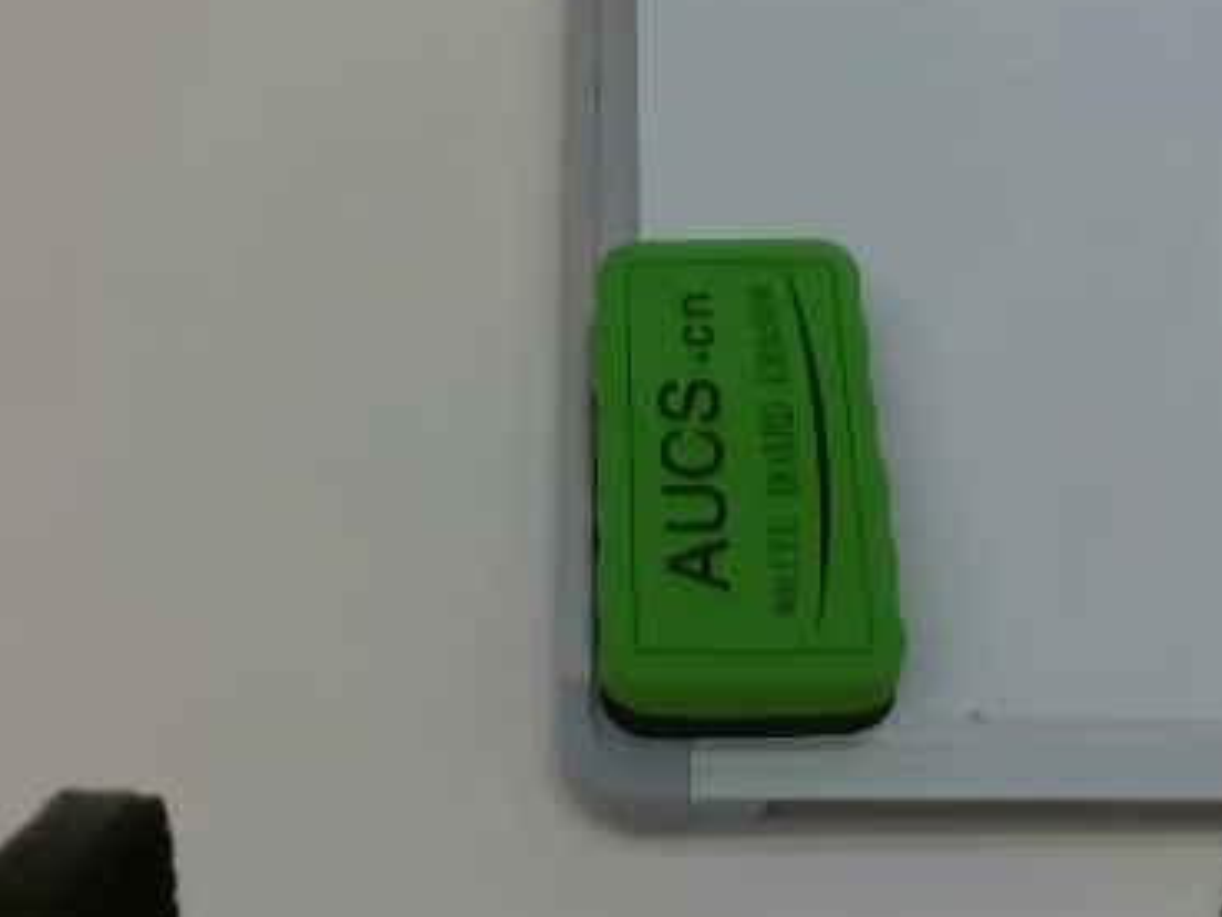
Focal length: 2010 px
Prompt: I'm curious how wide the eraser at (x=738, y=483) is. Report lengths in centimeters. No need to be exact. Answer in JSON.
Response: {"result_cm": 6}

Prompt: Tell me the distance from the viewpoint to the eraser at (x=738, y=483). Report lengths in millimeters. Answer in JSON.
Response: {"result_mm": 414}

